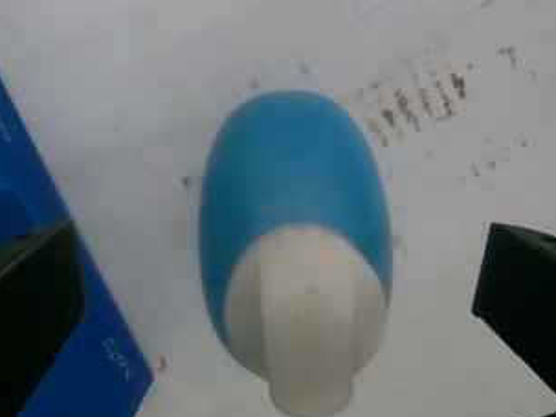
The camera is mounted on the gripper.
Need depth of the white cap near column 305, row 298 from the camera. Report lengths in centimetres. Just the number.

7.3

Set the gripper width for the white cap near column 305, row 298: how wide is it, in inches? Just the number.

1.2

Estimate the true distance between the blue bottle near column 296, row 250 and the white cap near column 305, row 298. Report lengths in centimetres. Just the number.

1.0

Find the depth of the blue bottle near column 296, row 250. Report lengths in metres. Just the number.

0.078

